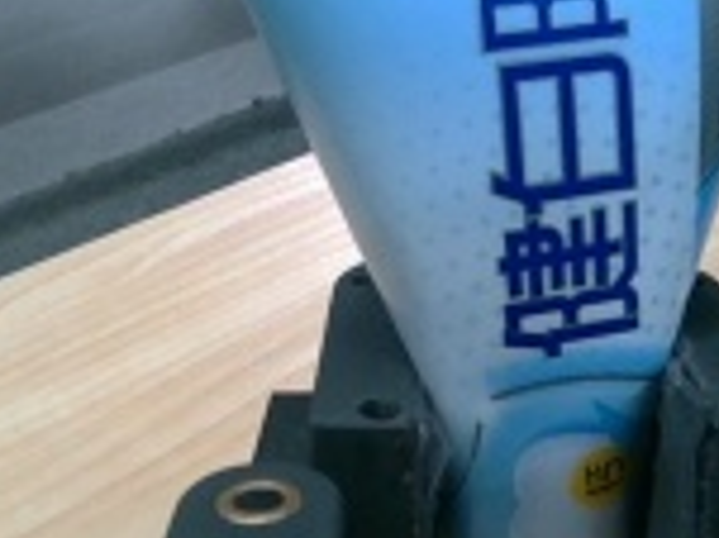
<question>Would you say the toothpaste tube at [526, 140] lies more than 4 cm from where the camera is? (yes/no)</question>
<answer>yes</answer>
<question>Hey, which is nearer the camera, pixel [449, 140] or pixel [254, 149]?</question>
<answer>pixel [449, 140]</answer>
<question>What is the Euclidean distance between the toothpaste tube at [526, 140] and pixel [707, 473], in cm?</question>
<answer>3 cm</answer>
